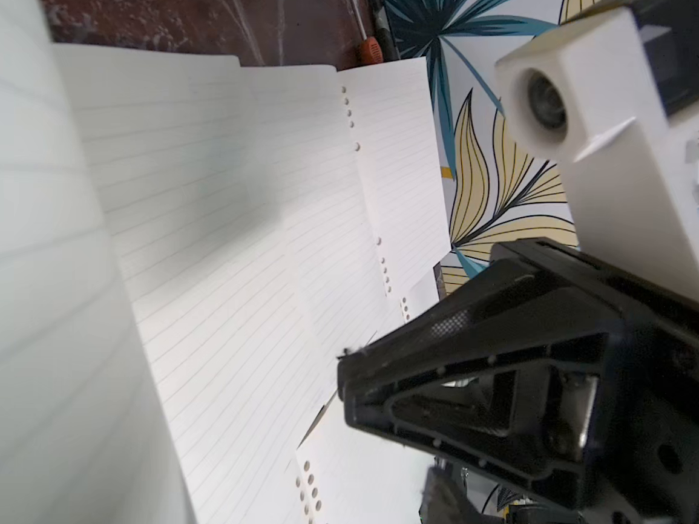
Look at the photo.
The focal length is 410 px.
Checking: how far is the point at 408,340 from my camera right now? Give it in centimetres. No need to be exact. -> 15 cm
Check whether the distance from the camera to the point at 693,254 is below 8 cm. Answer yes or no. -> no
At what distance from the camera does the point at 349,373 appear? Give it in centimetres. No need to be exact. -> 15 cm
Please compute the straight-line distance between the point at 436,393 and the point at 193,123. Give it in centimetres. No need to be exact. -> 16 cm
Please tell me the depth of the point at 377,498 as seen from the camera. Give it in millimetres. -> 346 mm
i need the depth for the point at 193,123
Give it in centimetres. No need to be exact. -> 20 cm
